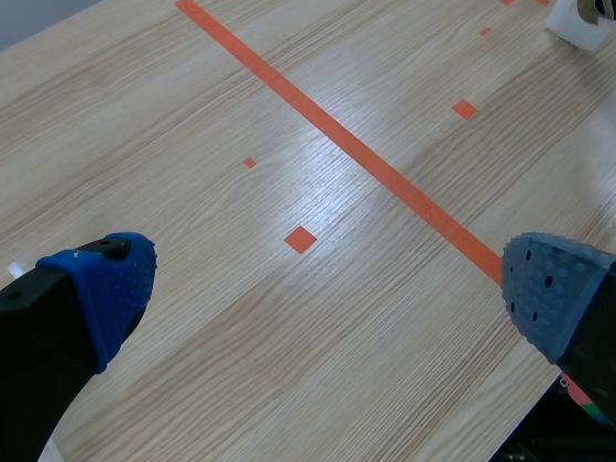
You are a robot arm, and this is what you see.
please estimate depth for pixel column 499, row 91 43.9 cm
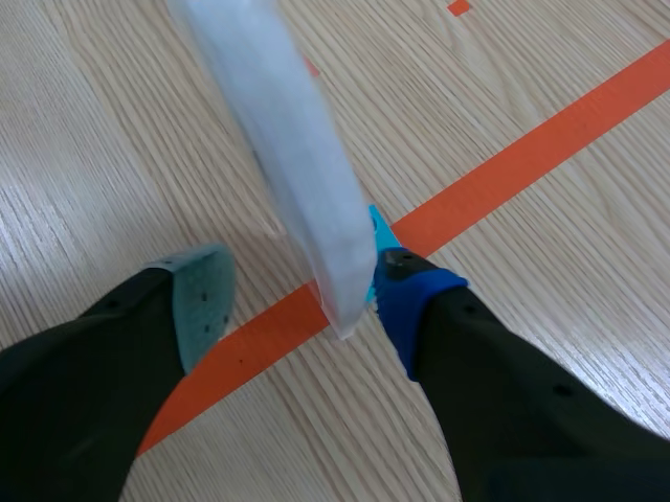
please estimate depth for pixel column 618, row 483 5.3 cm
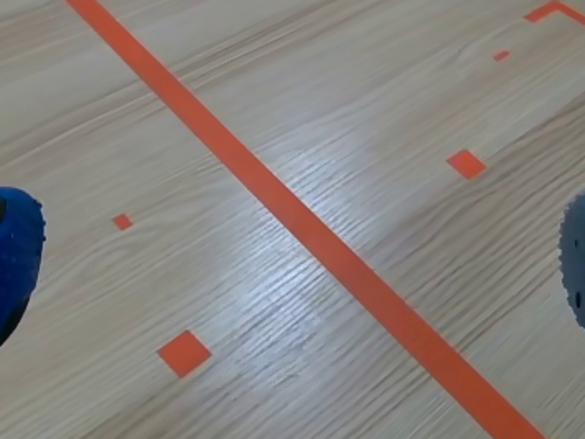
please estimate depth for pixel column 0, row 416 29.9 cm
